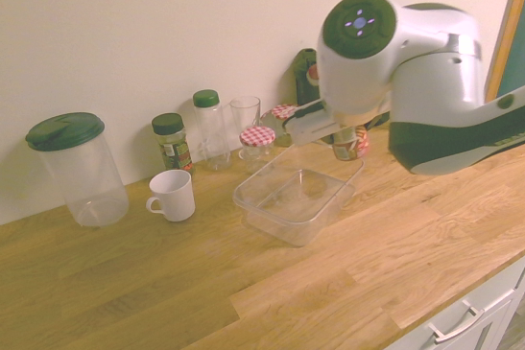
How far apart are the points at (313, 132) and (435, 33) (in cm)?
23.5
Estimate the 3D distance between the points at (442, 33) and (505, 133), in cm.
12.3
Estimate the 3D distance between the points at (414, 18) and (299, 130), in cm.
22.0
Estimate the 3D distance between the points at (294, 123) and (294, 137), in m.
0.03
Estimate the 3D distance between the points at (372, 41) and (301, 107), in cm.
19.6
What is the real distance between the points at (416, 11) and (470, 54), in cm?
7.0
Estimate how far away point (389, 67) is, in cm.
38.4
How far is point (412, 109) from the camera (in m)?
0.39
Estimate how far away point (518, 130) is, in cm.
32.6
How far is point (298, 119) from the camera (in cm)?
53.6
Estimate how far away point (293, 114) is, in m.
0.52
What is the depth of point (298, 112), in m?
0.52
